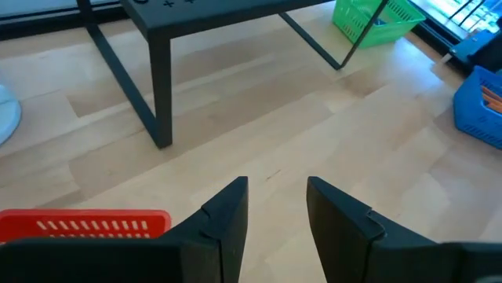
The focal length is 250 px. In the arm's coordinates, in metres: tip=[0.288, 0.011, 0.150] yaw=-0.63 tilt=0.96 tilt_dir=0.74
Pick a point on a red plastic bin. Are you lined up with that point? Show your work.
Red plastic bin: at (25, 223)
Where the gripper would land if lowered straight down: (217, 255)
Offset right in the picture: about -0.142 m
Offset up in the picture: about 0.007 m
Picture right, in the arm's axes = (cos(yaw), sin(yaw)) = (cos(-0.63), sin(-0.63)) = (0.808, -0.589)
Picture up, in the arm's axes = (-sin(yaw), cos(yaw)) = (0.589, 0.808)
Move = offset right * picture right + offset up * picture up = -0.142 * (0.808, -0.589) + 0.007 * (0.589, 0.808) = (-0.111, 0.089) m
New position = tip + move = (0.288, 0.011) + (-0.111, 0.089) = (0.177, 0.100) m
Length of the move = sqrt((-0.111)^2 + 0.089^2) = 0.142 m
Lined up (within 0.02 m)? 0.142 >= 0.02, so no
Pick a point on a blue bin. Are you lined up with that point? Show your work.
Blue bin: at (478, 120)
Where the gripper would land if lowered straight down: (217, 255)
Offset right in the picture: about 0.382 m
Offset up in the picture: about 0.201 m
Picture right, in the arm's axes = (cos(yaw), sin(yaw)) = (cos(-0.63), sin(-0.63)) = (0.808, -0.589)
Picture up, in the arm's axes = (-sin(yaw), cos(yaw)) = (0.589, 0.808)
Move = offset right * picture right + offset up * picture up = 0.382 * (0.808, -0.589) + 0.201 * (0.589, 0.808) = (0.427, -0.063) m
New position = tip + move = (0.288, 0.011) + (0.427, -0.063) = (0.715, -0.052) m
Length of the move = sqrt(0.427^2 + (-0.063)^2) = 0.432 m
Lined up (within 0.02 m)? 0.432 >= 0.02, so no
